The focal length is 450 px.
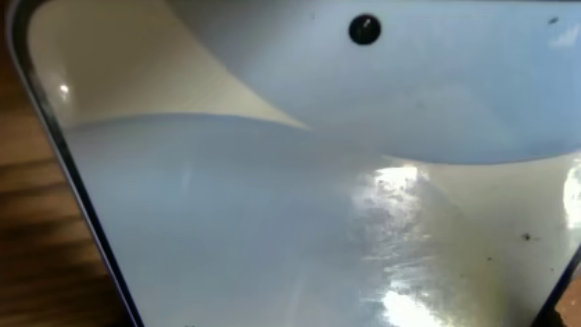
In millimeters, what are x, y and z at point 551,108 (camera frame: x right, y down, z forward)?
(35, -7, 59)

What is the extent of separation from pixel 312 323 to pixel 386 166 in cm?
3.9

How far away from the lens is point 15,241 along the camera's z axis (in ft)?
0.246

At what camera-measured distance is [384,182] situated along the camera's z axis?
0.213ft

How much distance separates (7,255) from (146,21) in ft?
0.165

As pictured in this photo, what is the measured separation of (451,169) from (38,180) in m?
0.061

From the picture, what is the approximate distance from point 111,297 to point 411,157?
0.065 meters

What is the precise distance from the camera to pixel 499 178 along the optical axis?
0.213 feet

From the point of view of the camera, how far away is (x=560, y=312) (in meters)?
0.171

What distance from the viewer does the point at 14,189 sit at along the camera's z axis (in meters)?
0.069

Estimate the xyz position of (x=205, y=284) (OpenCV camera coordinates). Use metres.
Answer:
(-0.014, 0.021, 0.078)

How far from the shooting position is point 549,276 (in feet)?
0.257

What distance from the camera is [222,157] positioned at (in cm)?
6.2

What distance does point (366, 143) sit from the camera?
0.061 metres

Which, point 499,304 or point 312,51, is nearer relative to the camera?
point 312,51

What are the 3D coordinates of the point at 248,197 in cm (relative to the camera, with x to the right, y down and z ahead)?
(-0.6, 0.5, 6.6)

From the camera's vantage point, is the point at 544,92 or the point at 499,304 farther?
the point at 499,304

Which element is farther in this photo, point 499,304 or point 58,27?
point 499,304

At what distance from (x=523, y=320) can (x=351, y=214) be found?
0.156 feet

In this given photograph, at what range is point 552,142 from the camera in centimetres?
6.2

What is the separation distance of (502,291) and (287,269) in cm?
4.0
